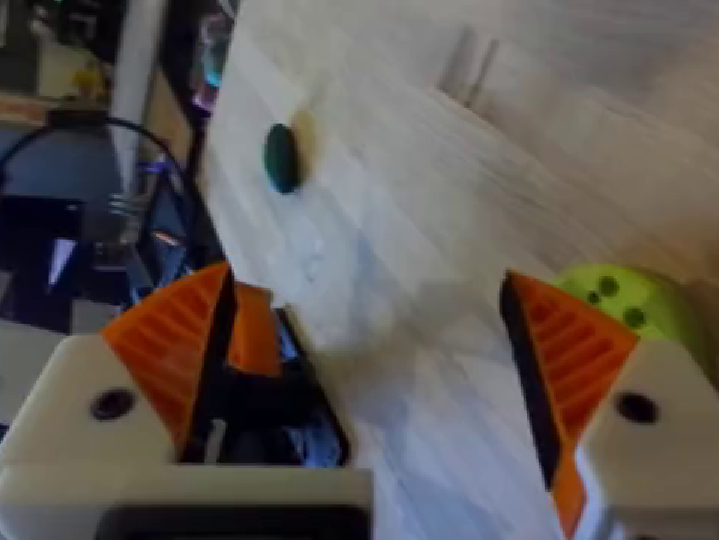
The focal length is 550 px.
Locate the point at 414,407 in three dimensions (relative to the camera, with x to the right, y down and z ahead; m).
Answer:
(0.040, 0.100, 0.399)

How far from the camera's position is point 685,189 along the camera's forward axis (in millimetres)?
242

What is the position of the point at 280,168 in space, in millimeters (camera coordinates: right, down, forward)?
(-84, -109, 585)

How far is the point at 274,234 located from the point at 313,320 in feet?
0.48

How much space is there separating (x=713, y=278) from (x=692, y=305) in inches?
0.57

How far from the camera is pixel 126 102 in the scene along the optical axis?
8.101ft

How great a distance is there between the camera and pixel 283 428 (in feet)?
1.76

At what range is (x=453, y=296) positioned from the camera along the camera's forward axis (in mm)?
370

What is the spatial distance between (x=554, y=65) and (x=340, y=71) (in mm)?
267

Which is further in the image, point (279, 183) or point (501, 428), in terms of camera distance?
point (279, 183)

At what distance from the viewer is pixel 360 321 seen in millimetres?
468

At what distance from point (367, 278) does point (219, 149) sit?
49.4 centimetres

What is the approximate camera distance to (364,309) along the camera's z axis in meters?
0.46

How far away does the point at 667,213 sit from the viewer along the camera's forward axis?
249 millimetres

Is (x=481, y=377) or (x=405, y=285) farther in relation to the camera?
(x=405, y=285)

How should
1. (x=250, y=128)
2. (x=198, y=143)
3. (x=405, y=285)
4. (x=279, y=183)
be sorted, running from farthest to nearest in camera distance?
(x=198, y=143), (x=250, y=128), (x=279, y=183), (x=405, y=285)

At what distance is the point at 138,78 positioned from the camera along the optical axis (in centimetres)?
223.0

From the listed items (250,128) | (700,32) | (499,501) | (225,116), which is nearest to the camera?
(700,32)

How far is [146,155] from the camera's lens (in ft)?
6.58

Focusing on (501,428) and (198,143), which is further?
(198,143)

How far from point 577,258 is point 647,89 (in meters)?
0.09

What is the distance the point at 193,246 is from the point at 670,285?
75.7 cm

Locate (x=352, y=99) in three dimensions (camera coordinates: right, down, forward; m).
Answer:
(-0.006, -0.157, 0.504)
